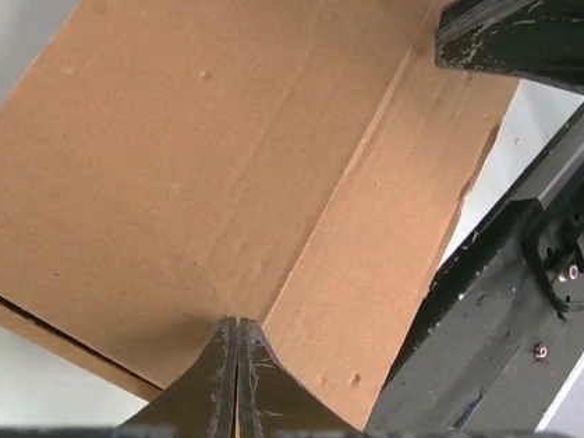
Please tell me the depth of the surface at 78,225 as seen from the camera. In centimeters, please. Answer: Maybe 13.8 centimeters.
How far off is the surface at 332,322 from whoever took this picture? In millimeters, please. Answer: 169 millimeters, roughly.
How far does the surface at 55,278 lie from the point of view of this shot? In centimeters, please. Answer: The depth is 13.4 centimeters.
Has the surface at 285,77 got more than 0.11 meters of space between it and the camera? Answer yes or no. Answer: yes
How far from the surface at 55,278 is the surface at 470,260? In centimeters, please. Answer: ~26.7 centimeters
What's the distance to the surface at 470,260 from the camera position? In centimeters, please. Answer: Estimated at 34.1 centimeters.
